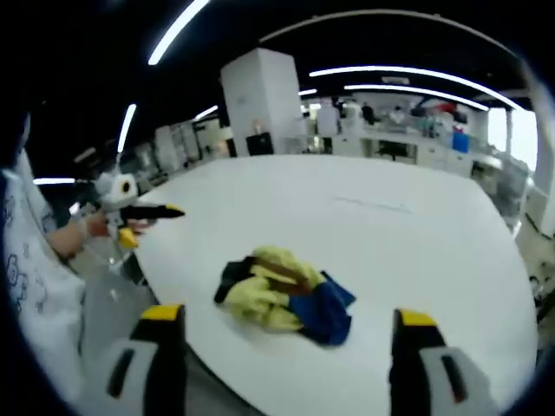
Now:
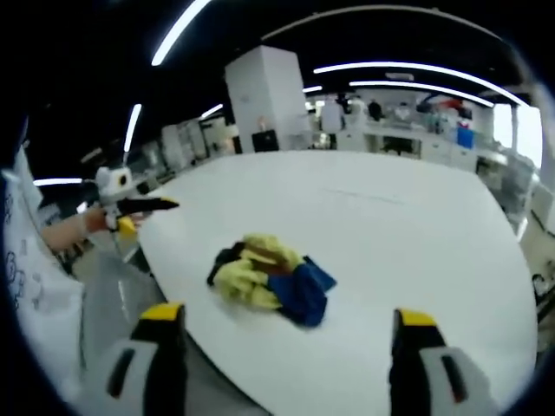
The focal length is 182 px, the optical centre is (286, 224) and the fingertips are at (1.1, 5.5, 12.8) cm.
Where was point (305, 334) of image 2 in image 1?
[330, 355]
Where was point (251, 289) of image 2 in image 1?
[269, 311]
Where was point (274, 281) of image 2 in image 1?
[295, 301]
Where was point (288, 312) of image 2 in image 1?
[310, 333]
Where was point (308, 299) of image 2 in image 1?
[333, 319]
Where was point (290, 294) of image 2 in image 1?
[313, 314]
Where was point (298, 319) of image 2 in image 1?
[321, 339]
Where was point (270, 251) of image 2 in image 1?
[287, 269]
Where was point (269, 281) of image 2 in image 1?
[290, 302]
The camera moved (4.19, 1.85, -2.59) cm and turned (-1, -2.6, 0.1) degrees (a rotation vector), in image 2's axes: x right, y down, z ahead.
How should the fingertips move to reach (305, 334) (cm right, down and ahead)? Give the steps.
In image 1: (330, 355)
Lens distortion: too large to triangulate
Depth ≈ 22.6 cm
Right of the camera ≈ 2.8 cm
Down from the camera ≈ 15.9 cm
Offset = (right, down, depth) - fingertips = (2.8, 15.9, 22.6) - (1.1, 5.5, 12.8) = (1.7, 10.4, 9.8) cm
If I closed now, would that point be between the fingertips? no
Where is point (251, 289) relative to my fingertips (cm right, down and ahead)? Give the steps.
In image 1: (269, 311)
Lens distortion: small
Without the rotation = (269, 311) rotated by (1, 2.6, -0.1) degrees = (278, 307)
Parallax in x = 278 - 251 = 27 px
Pixels from centre = 278 - 286 = -8 px
Depth = (focal length × move right - pixels from centre × move ahead) / parallax = (182 × 4.19 - (-8) × (-2.59)) / 27 = (762.58 - 20.72) / 27 = 741.86 / 27 = 27.5 cm
Right of the camera ≈ -5.5 cm
Down from the camera ≈ 10.5 cm
Offset = (right, down, depth) - fingertips = (-5.5, 10.5, 27.5) - (1.1, 5.5, 12.8) = (-6.6, 5.0, 14.7) cm
If I closed now, would that point be between the fingertips? no
